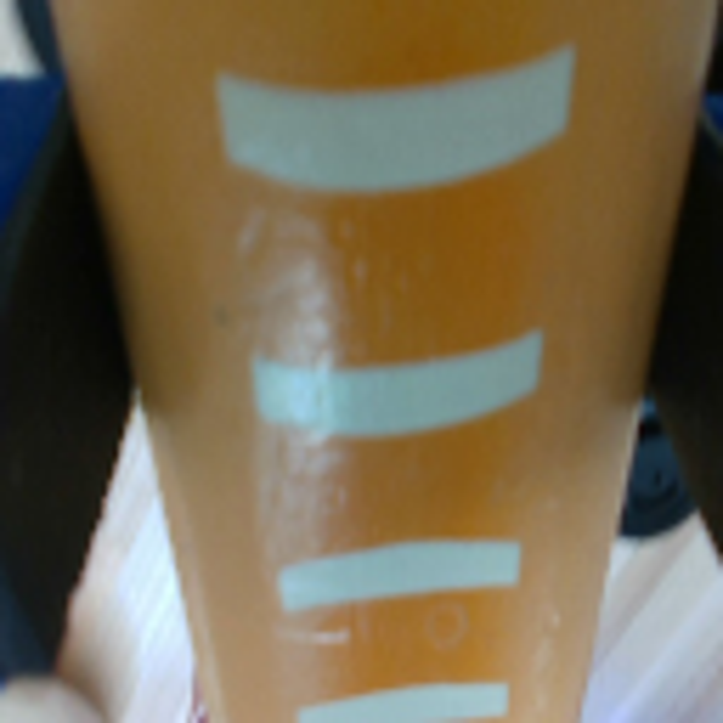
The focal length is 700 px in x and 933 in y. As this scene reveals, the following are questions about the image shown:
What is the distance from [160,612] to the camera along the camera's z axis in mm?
433

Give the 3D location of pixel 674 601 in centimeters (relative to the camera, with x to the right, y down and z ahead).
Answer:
(20.3, 11.8, 45.8)

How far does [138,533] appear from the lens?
0.412 metres

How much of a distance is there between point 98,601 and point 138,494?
0.212 ft

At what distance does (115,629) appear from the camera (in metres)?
0.434

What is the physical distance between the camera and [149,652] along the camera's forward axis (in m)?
0.443

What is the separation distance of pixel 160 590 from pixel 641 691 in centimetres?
33.1

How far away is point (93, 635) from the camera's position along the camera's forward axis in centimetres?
43.4

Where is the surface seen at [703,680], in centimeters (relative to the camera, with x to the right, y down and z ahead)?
(23.4, 16.5, 48.3)

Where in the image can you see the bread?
(364, 341)

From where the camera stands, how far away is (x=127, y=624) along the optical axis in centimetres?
43.4

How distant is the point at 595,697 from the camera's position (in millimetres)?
488

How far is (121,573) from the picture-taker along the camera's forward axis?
42.0 cm
